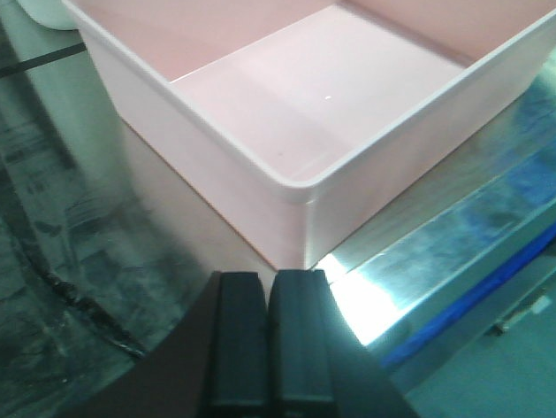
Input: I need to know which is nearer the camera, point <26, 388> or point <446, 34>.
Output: The nearer one is point <26, 388>.
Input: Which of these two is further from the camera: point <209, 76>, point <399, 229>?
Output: The more distant is point <209, 76>.
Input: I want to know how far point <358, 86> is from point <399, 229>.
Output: Somewhere around 14.9 cm.
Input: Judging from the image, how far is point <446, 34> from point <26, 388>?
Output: Around 42.9 cm.
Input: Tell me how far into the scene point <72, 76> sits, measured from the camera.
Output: About 39.4 cm.
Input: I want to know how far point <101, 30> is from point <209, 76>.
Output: 13.1 cm or so.
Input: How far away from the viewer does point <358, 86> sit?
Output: The depth is 37.5 cm.
